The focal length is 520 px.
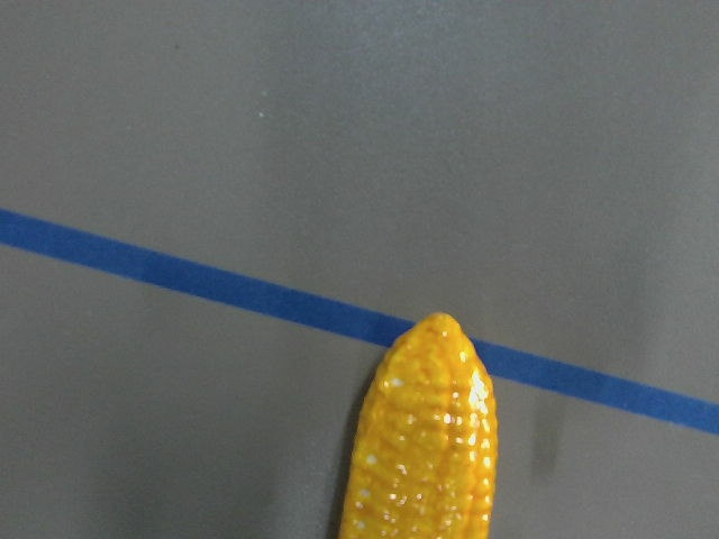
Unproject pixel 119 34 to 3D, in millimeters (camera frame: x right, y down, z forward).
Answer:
(-66, -64, 142)

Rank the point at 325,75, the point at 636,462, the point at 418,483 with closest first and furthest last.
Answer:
the point at 418,483 < the point at 325,75 < the point at 636,462

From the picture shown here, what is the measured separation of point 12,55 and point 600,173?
0.561 feet

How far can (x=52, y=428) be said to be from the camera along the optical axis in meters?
0.156

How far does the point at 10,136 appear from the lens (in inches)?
5.66

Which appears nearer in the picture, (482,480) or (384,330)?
(482,480)

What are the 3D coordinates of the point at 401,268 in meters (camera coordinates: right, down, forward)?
(0.013, 0.000, 0.156)

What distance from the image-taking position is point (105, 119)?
145 mm

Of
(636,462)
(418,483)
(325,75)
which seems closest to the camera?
(418,483)

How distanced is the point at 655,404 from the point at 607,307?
0.123 ft

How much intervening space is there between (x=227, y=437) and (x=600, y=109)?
15.0 cm

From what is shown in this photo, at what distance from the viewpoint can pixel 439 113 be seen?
15.1 cm

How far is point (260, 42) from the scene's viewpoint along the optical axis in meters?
0.145

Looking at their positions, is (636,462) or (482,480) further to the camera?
(636,462)

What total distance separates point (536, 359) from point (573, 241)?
0.038 meters

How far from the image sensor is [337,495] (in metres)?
0.165

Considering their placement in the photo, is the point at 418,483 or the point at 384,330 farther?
the point at 384,330

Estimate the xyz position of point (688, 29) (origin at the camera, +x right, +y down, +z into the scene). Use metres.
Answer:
(0.097, -0.071, 0.153)

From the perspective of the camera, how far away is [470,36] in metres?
0.149

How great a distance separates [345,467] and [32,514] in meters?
0.098

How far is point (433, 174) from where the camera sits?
0.503 feet

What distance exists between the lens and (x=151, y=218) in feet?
0.490

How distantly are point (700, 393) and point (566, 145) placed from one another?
9.3cm
